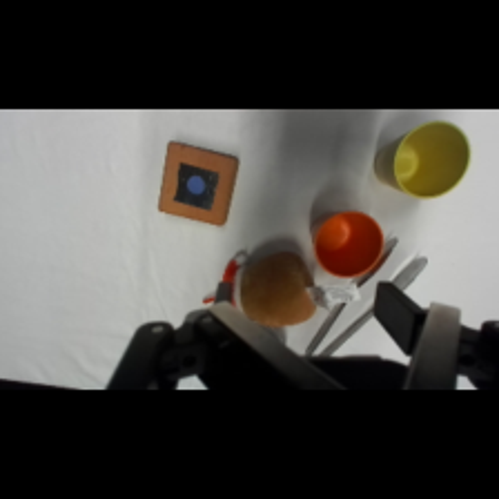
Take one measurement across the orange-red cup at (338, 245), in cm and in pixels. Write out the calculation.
Physical span ≈ 9.1 cm
Endpoints: (315, 245), (382, 245)
Span in pixels = 382 − 315 = 67 px
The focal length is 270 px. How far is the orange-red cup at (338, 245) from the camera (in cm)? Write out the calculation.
Depth = focal length × physical span ÷ span in pixels = 270 × 9.1 ÷ 67 = 36.7 cm
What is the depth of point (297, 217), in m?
0.39
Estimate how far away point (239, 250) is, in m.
0.40
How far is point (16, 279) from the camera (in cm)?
41.7
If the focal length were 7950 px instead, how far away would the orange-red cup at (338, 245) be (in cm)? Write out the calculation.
Depth = focal length × physical span ÷ span in pixels = 7950 × 9.1 ÷ 67 = 1079.8 cm
